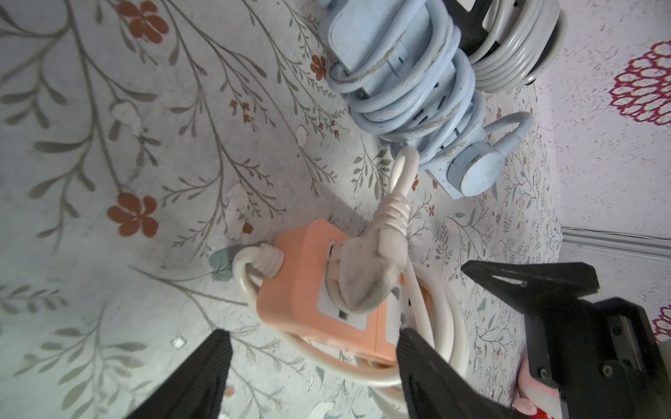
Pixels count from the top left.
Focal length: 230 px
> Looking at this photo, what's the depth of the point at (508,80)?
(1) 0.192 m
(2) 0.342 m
(1) 0.192 m
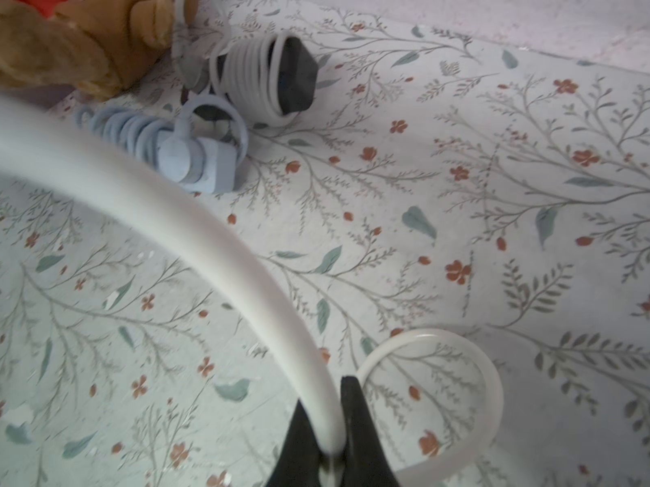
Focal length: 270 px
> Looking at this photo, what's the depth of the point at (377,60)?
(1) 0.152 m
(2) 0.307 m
(2) 0.307 m
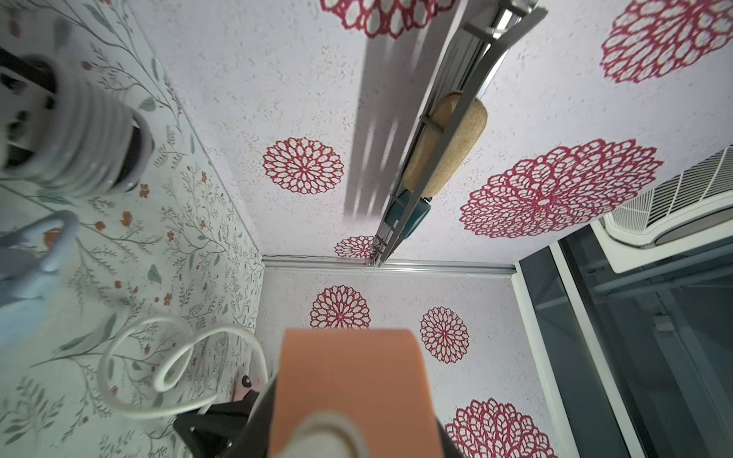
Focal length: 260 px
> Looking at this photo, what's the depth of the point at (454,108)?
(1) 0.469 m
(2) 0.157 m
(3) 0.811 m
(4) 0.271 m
(4) 0.271 m
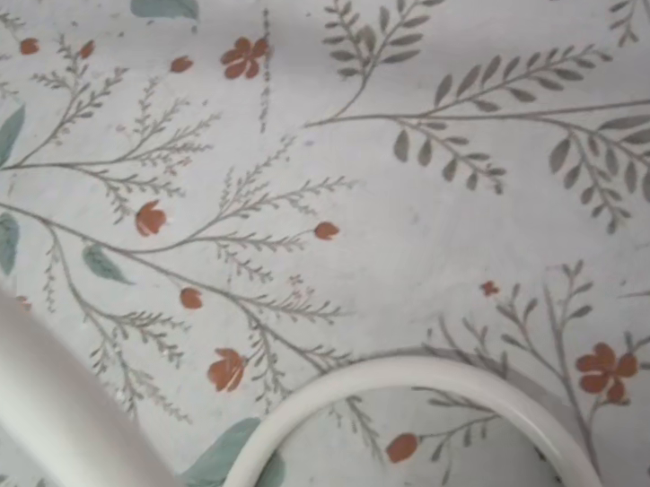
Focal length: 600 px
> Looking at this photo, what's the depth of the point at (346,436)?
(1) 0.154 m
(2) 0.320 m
(1) 0.154 m
